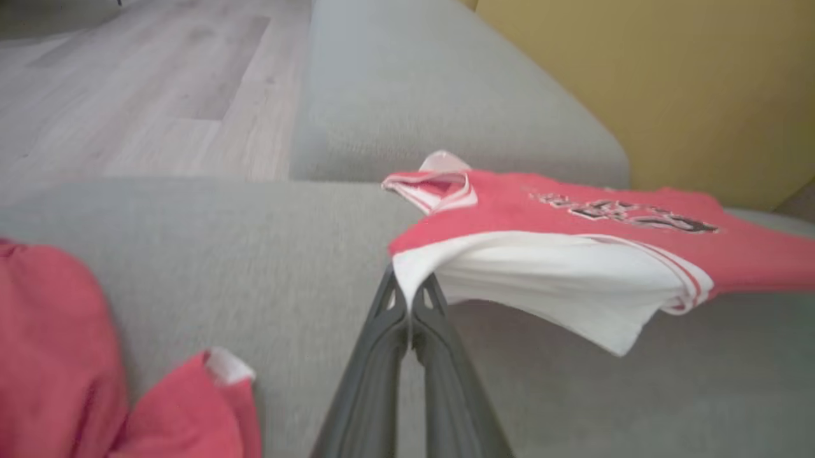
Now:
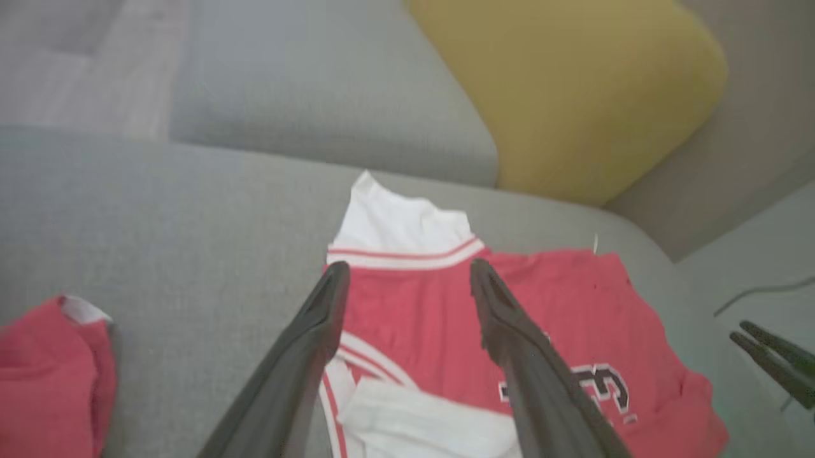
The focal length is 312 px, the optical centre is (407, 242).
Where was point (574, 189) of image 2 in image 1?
[736, 193]
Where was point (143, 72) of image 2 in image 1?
[262, 125]
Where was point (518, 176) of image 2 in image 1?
[656, 183]
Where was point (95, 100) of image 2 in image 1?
[226, 154]
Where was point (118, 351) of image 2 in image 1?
[262, 414]
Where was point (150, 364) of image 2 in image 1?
[296, 431]
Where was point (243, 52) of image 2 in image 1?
[353, 89]
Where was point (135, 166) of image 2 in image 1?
[270, 204]
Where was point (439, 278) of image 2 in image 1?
hidden
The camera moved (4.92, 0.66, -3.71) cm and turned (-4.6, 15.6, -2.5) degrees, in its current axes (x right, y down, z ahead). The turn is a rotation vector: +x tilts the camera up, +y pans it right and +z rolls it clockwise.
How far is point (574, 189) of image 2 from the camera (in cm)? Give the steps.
Match in image 1: (736, 193)
Lens distortion: too large to triangulate
Estimated depth ≈ 65.9 cm
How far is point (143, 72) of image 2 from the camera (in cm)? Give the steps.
Match in image 1: (262, 125)
Lens distortion: too large to triangulate
Estimated depth ≈ 82.5 cm
